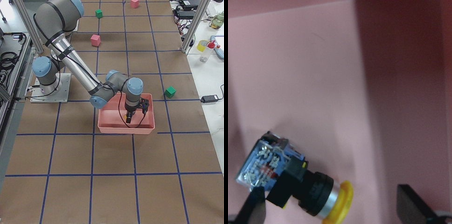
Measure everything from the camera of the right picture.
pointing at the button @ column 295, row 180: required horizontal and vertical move The move is 2.3 cm to the left and 1.5 cm up.
